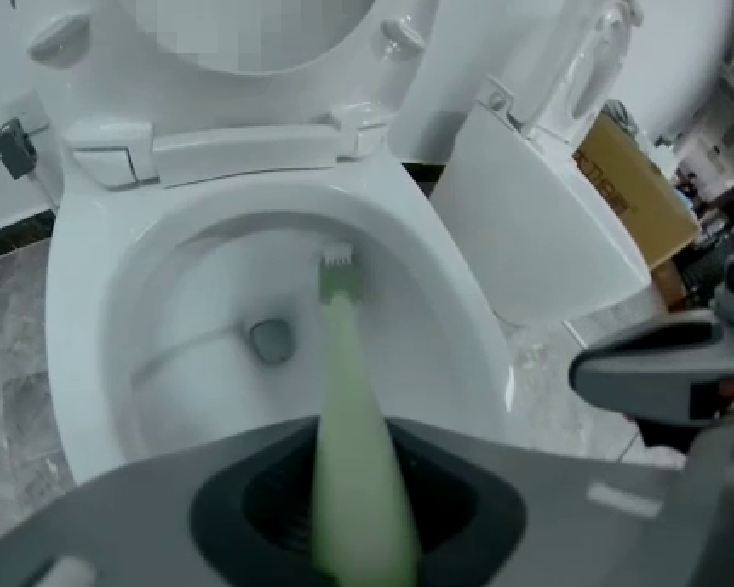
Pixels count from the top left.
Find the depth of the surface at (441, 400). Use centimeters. 24.2 cm
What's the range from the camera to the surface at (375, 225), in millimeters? 273 mm
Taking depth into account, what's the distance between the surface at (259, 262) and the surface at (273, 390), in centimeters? 18.5 cm
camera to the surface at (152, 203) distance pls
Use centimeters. 17.1 cm
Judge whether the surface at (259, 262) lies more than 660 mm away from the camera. nope
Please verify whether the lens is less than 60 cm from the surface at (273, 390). yep
